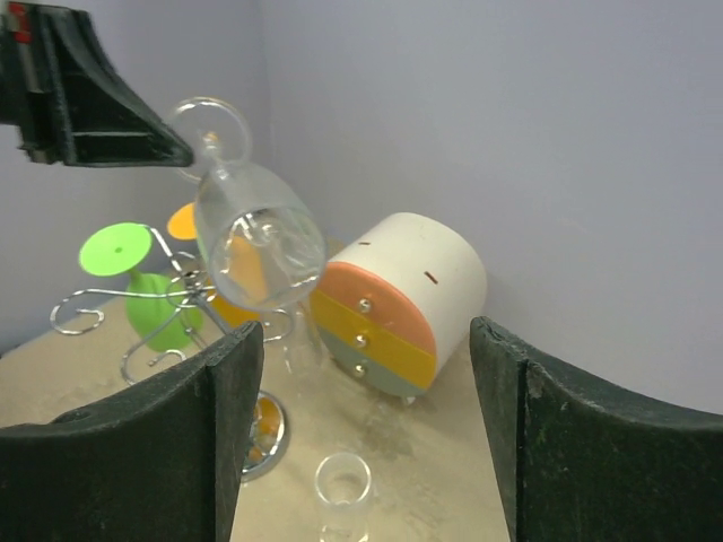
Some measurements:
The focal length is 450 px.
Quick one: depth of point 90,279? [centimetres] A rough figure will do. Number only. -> 87
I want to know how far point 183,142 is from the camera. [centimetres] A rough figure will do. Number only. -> 34
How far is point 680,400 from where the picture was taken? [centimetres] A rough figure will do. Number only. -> 65
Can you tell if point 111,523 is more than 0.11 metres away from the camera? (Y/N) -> N
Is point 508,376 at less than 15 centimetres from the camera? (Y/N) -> Y
